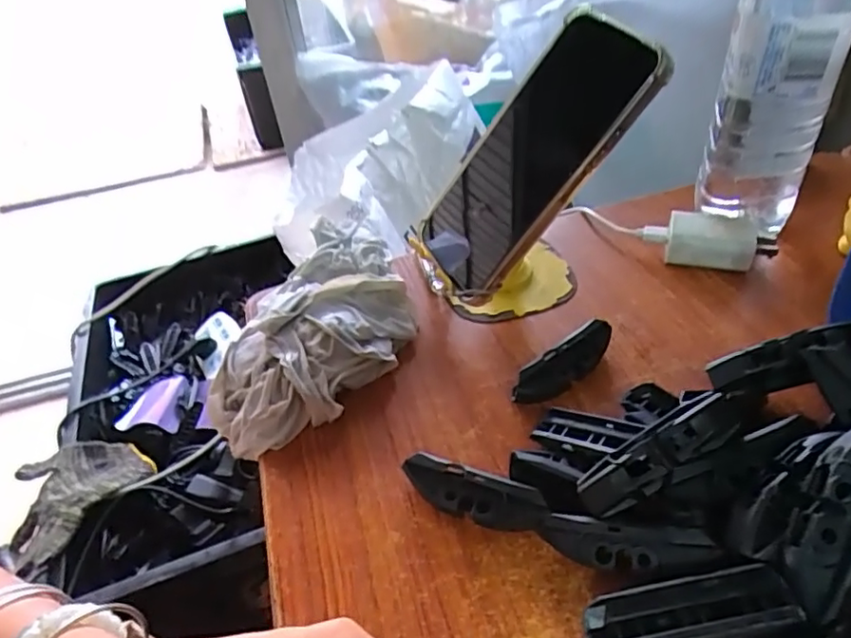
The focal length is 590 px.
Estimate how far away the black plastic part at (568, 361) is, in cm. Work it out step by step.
Edge pixels: (512, 400), (612, 329)
Physical size ≈ 6.9 cm
Apparent size = √((612 - 512)² + (400 - 329)²) = 123 px
Depth = focal length × physical size / apparent size = 590 × 6.9 / 123 = 33.1 cm
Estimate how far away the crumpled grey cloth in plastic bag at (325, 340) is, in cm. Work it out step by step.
Edge pixels: (389, 252), (232, 452)
Physical size ≈ 15.8 cm
Apparent size = √((389 - 232)² + (452 - 252)²) = 254 px
Depth = focal length × physical size / apparent size = 590 × 15.8 / 254 = 36.7 cm
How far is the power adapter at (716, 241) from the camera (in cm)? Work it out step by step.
Edge pixels: (667, 236), (756, 245)
Physical size ≈ 6.2 cm
Apparent size = √((756 - 667)² + (245 - 236)²) = 89 px
Depth = focal length × physical size / apparent size = 590 × 6.2 / 89 = 41.1 cm
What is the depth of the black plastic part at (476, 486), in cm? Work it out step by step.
Edge pixels: (402, 466), (549, 512)
Physical size ≈ 7.2 cm
Apparent size = √((549 - 402)² + (512 - 466)²) = 154 px
Depth = focal length × physical size / apparent size = 590 × 7.2 / 154 = 27.6 cm
